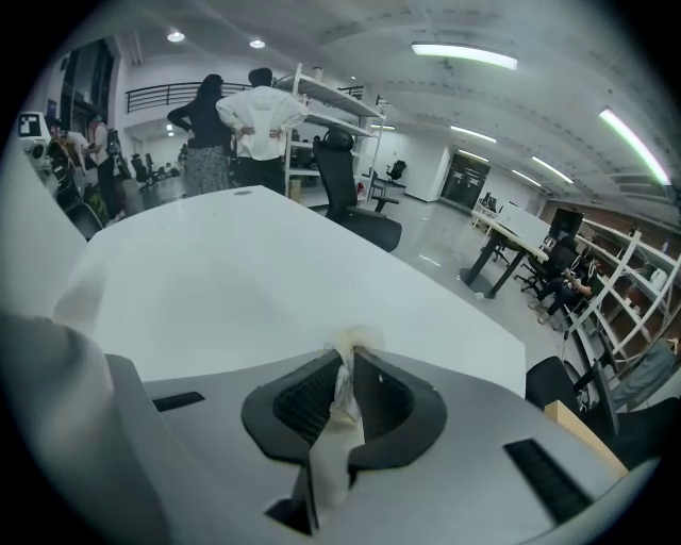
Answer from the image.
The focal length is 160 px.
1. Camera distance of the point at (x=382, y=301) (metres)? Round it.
0.17 m
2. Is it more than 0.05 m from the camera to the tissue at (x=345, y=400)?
yes
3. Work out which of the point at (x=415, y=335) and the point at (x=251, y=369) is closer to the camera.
the point at (x=251, y=369)
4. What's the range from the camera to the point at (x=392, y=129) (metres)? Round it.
4.81 m
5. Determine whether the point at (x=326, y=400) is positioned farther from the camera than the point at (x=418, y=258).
no
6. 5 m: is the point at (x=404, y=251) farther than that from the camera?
no
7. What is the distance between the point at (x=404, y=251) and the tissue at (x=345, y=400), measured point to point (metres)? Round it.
2.11 m
